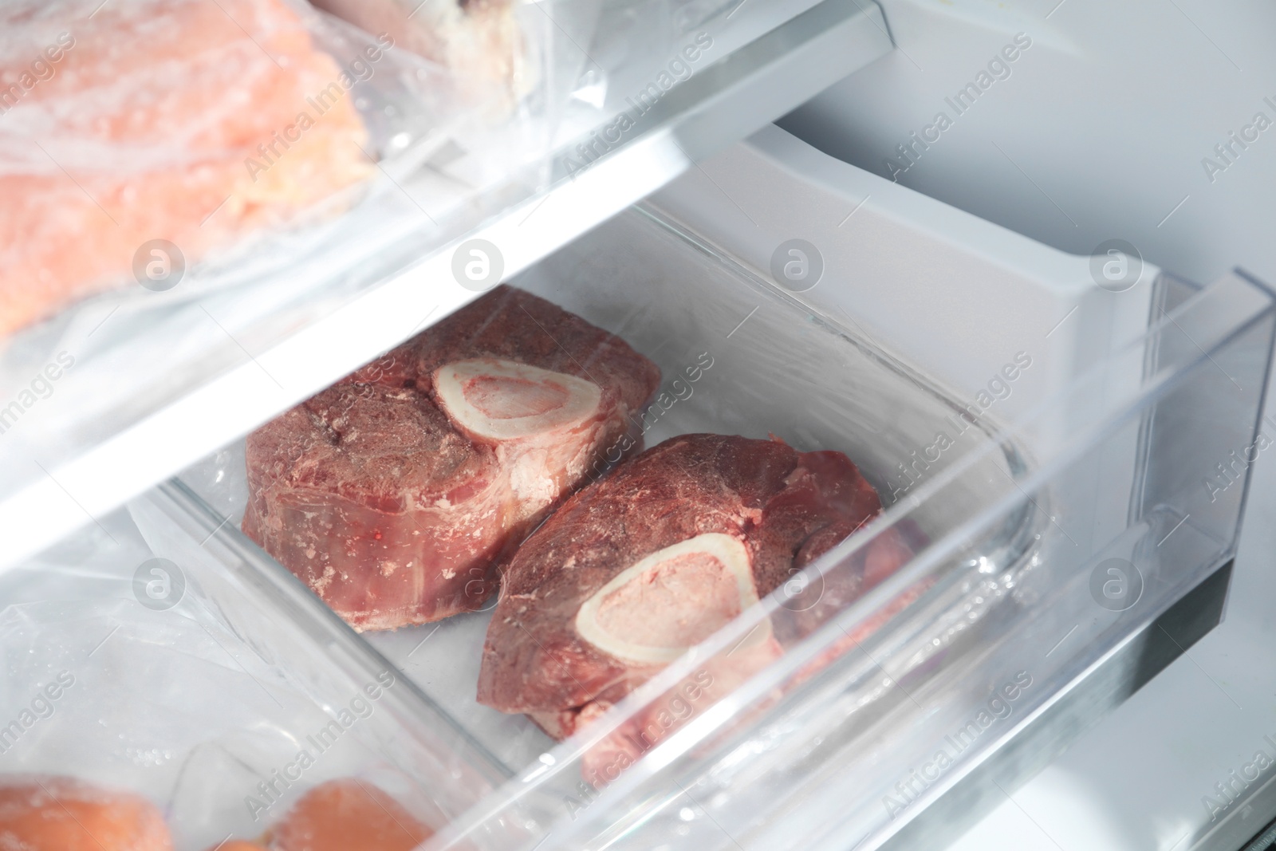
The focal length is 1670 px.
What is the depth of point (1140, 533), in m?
0.422
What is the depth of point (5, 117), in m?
0.350
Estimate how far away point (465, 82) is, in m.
0.380
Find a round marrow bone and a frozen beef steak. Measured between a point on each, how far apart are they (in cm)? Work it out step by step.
Round marrow bone: pixel (673, 601), depth ≈ 43.3 cm
Frozen beef steak: pixel (667, 576), depth ≈ 44.1 cm
Gap in the image plane ≈ 0.6 cm
Depth gap = 44.1 - 43.3 = 0.8 cm
Distance = √(gap in the image plane² + depth gap²) = √(0.6² + 0.8²) = 1.0 cm
